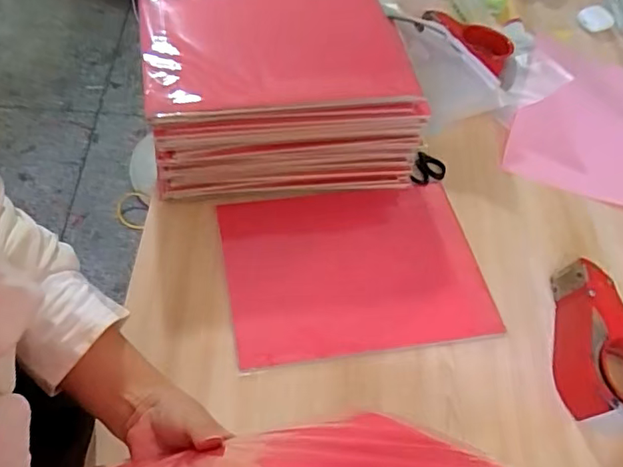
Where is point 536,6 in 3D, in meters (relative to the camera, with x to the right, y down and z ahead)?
(0.396, -0.404, 0.987)

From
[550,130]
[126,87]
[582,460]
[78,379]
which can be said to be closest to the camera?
[78,379]

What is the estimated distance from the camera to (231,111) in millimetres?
556

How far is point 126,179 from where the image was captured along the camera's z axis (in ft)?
5.29

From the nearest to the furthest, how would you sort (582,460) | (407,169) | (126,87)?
(582,460) < (407,169) < (126,87)

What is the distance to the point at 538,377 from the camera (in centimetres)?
59.1

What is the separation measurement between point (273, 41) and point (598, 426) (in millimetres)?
607

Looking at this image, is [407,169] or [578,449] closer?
[578,449]

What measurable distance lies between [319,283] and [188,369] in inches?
6.94

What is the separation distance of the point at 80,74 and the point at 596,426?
1829 millimetres

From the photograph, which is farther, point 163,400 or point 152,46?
point 152,46

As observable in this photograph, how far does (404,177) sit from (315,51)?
22.7cm

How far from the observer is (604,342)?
581 millimetres

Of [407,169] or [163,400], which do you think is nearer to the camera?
[163,400]

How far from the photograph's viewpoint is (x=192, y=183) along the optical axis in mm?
614

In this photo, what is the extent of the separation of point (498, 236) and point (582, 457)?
25.0 cm

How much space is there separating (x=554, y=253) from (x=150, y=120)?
0.49 meters

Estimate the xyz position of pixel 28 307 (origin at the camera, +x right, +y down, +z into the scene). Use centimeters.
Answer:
(-17.9, 4.7, 32.0)

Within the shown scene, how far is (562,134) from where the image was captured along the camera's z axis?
2.428 feet

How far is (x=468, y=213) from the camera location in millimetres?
698

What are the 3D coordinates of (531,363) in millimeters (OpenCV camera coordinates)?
(229, 137, 596)

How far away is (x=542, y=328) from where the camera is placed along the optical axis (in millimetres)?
612

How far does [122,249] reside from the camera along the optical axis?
1501 millimetres
